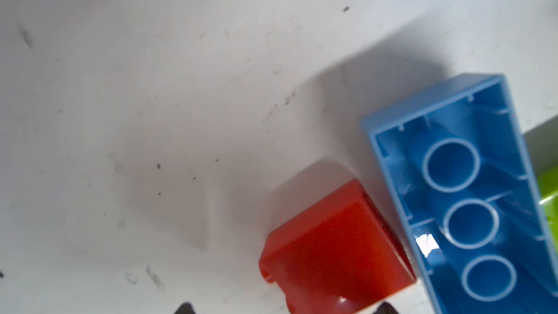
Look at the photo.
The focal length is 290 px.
Q1. Could you estimate how far the small red brick near (338, 256) is from the camera in meters? Return JSON.
A1. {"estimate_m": 0.093}

Q2. Does the small red brick near (338, 256) measure less than 0.09 m from side to side? Return JSON.
A2. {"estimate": true}

Q3. Find the depth of the upturned blue brick near (464, 210). Use meters. Return JSON.
A3. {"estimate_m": 0.081}

